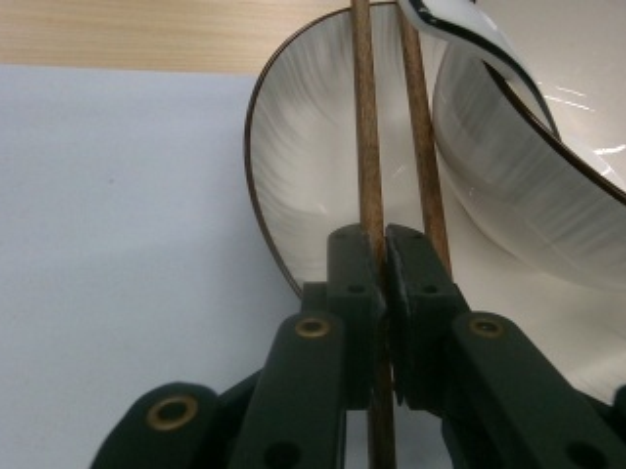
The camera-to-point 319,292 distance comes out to 85 millimeters.
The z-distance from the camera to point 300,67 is 157 millimeters.
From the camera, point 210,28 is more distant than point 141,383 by 111 millimeters.
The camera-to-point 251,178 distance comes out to 119 millimeters.
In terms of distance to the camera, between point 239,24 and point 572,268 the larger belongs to point 239,24.
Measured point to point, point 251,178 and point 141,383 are 64 millimeters apart.
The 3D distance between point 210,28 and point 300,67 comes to 101 millimeters.
